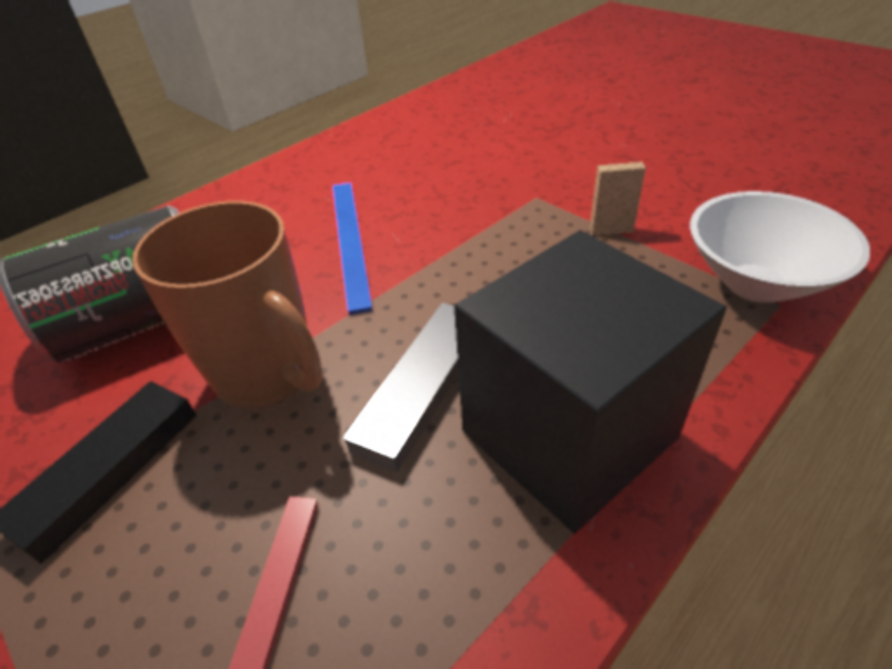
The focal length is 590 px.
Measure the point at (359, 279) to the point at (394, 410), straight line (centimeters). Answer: About 13.8 cm.
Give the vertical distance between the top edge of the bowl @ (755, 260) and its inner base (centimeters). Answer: About 3.9 cm.
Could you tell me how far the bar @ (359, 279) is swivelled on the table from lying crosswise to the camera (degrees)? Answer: About 79°.
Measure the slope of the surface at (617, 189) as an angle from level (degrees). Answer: About 90°.
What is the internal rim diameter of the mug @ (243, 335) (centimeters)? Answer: About 7.4 cm.
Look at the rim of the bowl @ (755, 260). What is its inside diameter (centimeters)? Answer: About 9.8 cm.
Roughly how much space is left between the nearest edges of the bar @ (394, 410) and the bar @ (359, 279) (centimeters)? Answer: About 5.0 cm.
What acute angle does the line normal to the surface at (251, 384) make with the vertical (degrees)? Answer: About 83°.
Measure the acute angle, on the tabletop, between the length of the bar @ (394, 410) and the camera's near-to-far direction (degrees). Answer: About 29°.
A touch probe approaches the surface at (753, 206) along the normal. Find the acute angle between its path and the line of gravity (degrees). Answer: About 60°.
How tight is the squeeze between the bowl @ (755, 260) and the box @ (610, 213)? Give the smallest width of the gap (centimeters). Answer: About 4.6 cm.
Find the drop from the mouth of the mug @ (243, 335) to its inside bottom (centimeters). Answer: About 9.7 cm.
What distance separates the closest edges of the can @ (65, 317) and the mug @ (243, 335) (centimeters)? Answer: About 2.6 cm.
